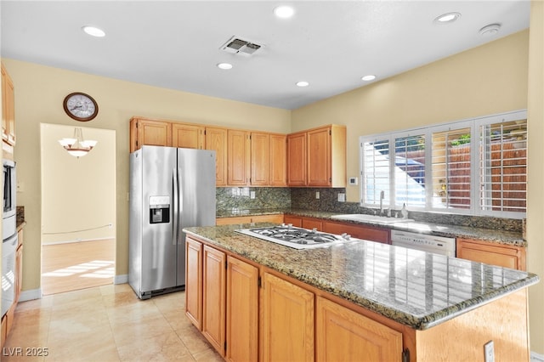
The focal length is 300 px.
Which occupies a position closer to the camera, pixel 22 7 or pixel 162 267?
pixel 22 7

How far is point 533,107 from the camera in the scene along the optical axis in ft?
7.54

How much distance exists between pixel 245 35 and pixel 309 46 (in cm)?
67

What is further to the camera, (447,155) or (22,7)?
(447,155)

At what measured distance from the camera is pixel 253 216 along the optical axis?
176 inches

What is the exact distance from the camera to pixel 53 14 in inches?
97.8

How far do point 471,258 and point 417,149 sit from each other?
144 centimetres

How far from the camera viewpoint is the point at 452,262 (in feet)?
5.18

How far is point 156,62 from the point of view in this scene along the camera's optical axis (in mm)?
3447

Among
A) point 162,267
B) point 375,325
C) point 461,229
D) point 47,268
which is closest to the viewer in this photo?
point 375,325

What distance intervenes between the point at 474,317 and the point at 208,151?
340 centimetres

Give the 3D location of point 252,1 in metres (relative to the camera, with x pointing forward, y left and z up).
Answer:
(2.28, 0.15, 1.36)

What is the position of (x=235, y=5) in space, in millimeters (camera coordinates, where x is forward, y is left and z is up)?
(2336, 286, 1357)

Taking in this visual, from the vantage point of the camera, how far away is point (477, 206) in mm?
3041

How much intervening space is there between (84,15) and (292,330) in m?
2.85

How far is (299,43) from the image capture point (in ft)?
9.79

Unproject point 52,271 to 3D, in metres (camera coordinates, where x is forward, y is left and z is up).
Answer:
(4.64, 3.37, -1.39)

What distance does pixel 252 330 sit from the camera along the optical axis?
180cm

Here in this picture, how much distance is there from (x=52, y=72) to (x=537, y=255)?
203 inches

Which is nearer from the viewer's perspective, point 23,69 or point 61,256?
point 23,69

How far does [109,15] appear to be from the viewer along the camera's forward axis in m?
2.48

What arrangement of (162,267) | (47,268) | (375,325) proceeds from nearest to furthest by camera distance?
(375,325) → (162,267) → (47,268)

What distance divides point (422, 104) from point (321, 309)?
3091mm
